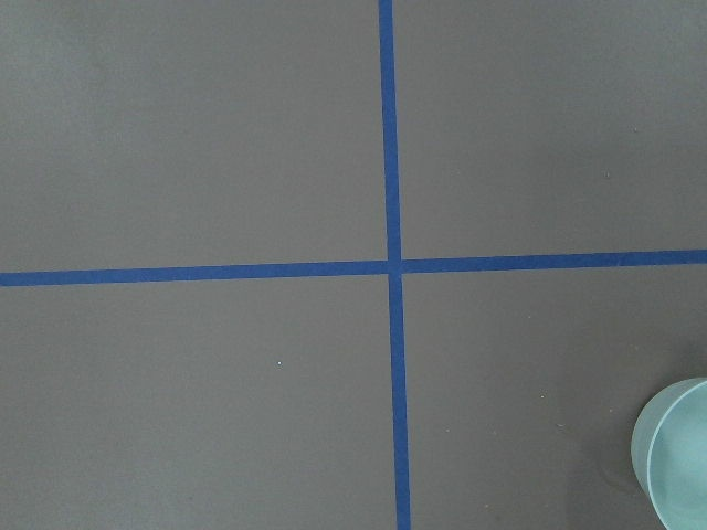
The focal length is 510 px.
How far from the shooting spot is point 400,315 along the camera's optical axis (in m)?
0.377

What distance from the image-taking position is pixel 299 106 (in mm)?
384

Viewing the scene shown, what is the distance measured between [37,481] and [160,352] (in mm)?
137

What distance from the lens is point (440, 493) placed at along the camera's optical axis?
1.223ft

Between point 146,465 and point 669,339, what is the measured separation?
395mm

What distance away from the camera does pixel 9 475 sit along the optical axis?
15.24 inches

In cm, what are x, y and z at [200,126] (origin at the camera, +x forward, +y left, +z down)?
(38.6, 11.5, -10.6)

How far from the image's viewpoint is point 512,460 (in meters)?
0.371

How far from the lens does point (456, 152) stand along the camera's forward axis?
378 millimetres

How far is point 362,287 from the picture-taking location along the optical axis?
379 mm

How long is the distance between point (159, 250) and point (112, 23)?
7.02 inches

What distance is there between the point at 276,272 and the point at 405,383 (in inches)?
4.96

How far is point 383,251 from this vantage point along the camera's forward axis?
37.8 cm

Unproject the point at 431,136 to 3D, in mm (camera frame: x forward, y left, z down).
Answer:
(379, -58, -97)

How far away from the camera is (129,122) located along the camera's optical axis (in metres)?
0.389

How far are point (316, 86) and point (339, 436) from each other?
261 mm

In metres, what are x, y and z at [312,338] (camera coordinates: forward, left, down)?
(0.379, 0.031, 0.053)

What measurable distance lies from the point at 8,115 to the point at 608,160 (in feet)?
1.489
